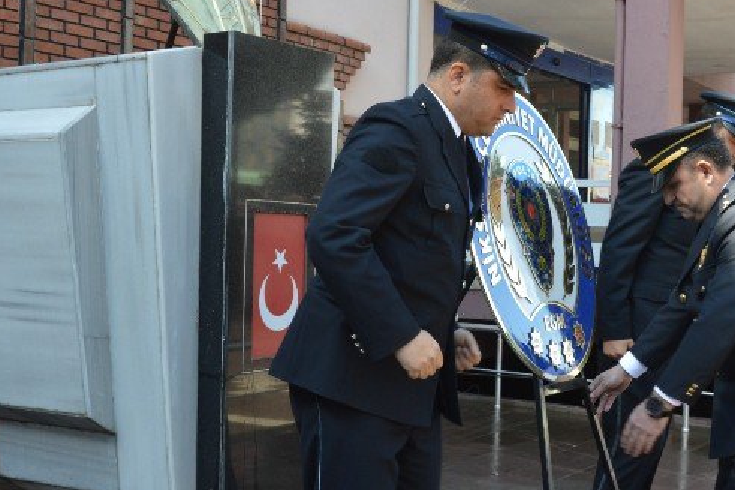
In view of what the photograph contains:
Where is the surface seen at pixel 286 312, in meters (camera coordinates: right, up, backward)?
(-0.31, -0.26, -4.28)

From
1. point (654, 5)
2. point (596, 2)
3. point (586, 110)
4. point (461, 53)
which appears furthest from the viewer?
point (586, 110)

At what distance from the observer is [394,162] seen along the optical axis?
9.33ft

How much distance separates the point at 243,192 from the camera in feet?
13.2

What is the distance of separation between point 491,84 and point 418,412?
0.91 metres

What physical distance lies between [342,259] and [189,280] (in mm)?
1451

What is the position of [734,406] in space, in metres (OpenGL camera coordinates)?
(1.12, -0.49, -3.36)

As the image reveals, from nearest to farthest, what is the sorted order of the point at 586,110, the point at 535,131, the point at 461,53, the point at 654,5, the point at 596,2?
the point at 461,53
the point at 535,131
the point at 654,5
the point at 596,2
the point at 586,110

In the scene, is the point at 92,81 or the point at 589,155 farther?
the point at 589,155

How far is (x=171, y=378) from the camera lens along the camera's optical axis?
4.02 metres

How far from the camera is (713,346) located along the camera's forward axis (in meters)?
3.21

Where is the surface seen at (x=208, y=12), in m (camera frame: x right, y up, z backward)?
(-0.65, 0.95, -4.61)

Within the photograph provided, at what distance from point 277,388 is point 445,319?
135 cm

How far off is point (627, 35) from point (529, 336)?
6.18 metres

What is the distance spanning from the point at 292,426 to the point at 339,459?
1.38m

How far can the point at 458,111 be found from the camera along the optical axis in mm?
3046

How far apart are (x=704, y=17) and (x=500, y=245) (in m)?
8.42

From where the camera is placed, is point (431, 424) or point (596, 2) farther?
point (596, 2)

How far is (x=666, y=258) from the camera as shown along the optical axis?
438 centimetres

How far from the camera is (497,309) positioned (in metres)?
3.00

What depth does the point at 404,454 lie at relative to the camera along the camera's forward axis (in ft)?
10.1

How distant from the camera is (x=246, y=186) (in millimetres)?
4035

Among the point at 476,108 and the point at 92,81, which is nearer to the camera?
the point at 476,108
